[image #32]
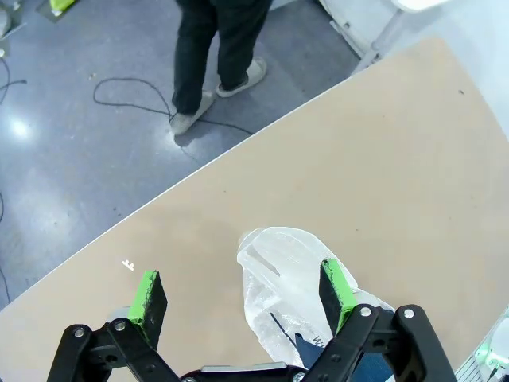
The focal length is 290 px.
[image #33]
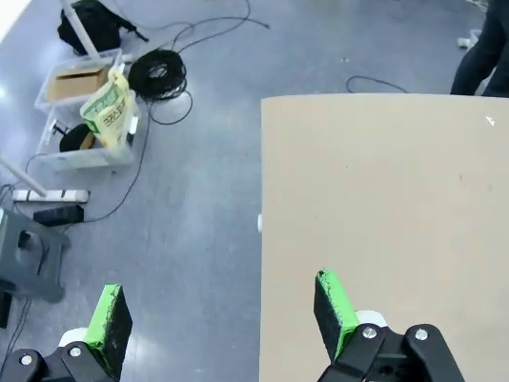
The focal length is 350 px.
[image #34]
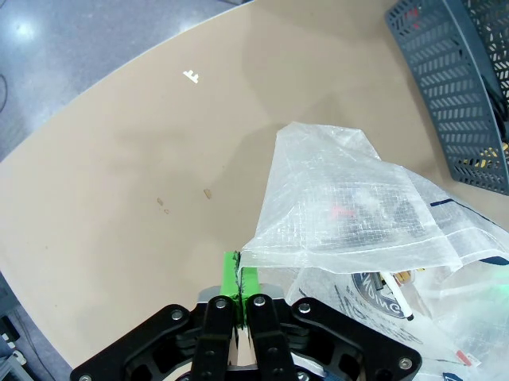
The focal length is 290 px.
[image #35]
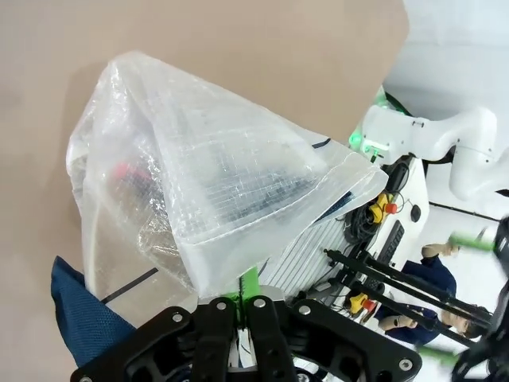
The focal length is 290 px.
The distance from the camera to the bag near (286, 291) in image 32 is 35 cm.
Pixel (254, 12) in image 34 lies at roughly 30 cm from the camera.
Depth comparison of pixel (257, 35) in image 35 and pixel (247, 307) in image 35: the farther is pixel (257, 35) in image 35.
